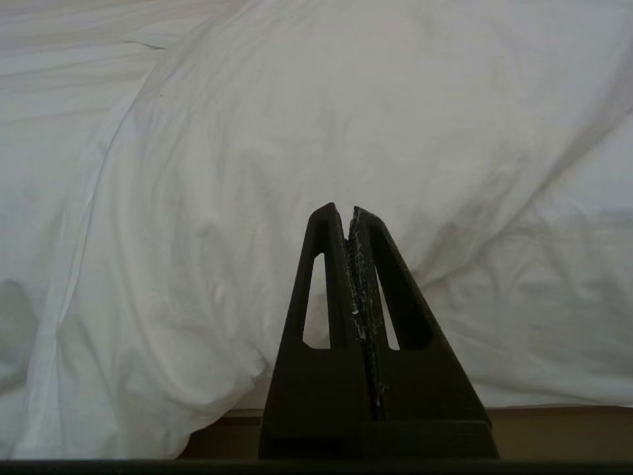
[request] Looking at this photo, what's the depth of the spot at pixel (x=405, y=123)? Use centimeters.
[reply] 31 centimeters
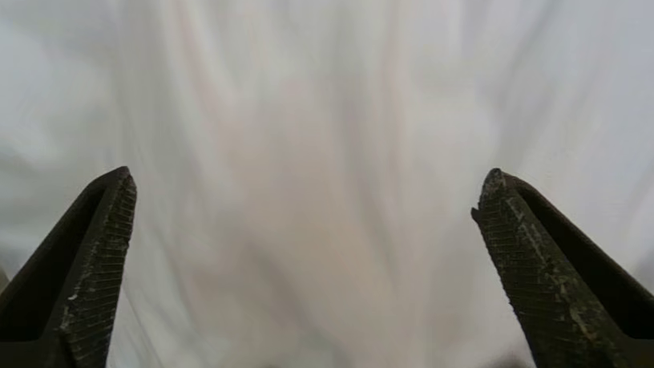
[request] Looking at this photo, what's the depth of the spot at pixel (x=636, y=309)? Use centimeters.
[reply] 9 centimeters
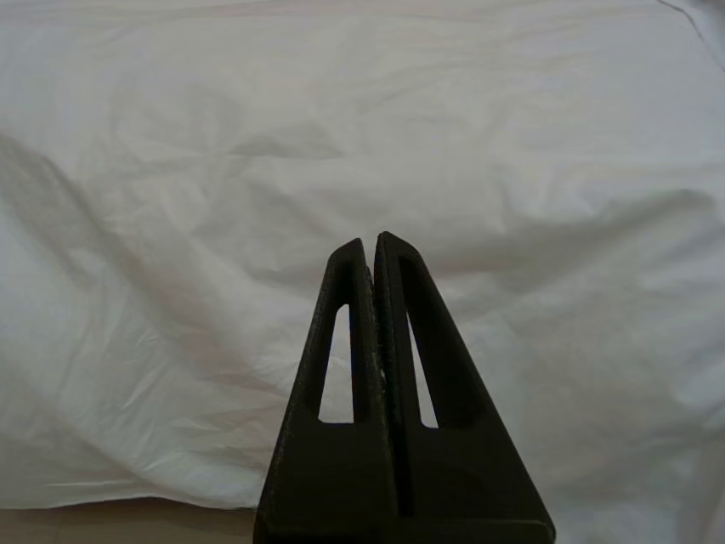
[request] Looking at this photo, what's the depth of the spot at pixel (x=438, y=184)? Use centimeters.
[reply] 41 centimeters
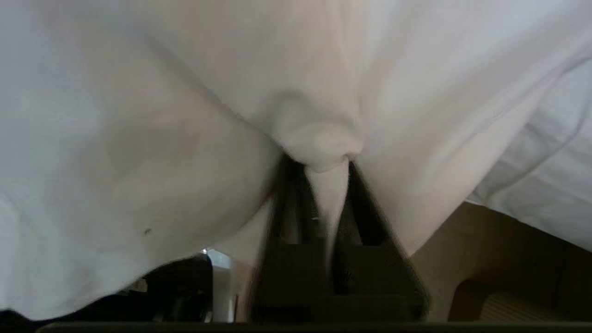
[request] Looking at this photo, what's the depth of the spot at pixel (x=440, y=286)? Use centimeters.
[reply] 84 centimeters
